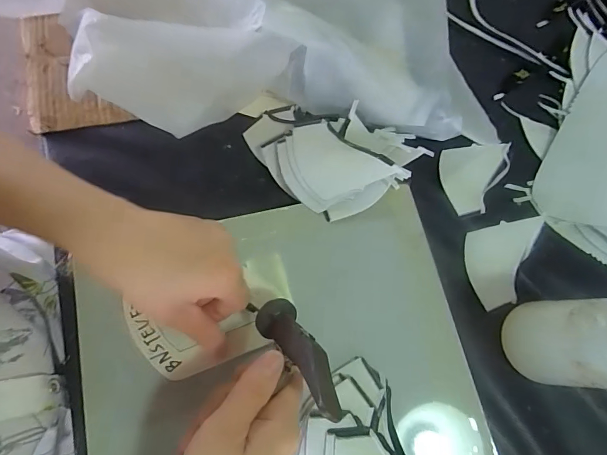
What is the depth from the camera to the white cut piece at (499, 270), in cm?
33.9
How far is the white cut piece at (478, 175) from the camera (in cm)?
36.4
